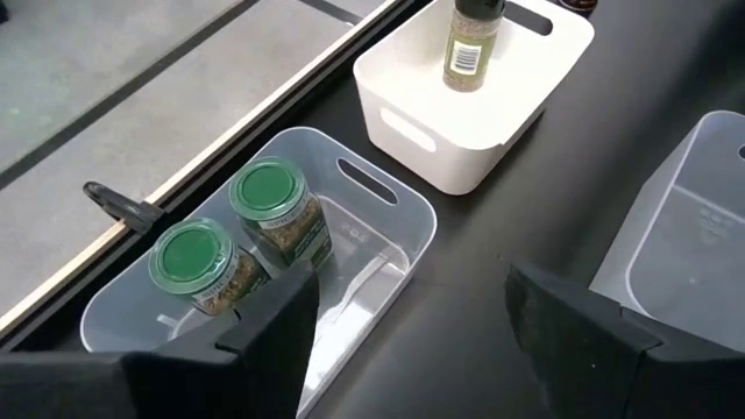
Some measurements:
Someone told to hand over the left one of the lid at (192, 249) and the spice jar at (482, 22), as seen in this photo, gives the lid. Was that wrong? No.
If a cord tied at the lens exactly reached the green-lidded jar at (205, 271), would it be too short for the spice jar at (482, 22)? Yes.
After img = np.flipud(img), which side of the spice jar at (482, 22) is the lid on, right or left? Left.
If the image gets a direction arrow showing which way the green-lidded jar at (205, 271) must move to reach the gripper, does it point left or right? Right.
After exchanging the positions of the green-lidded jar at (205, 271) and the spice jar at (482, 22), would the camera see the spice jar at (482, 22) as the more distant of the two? No.
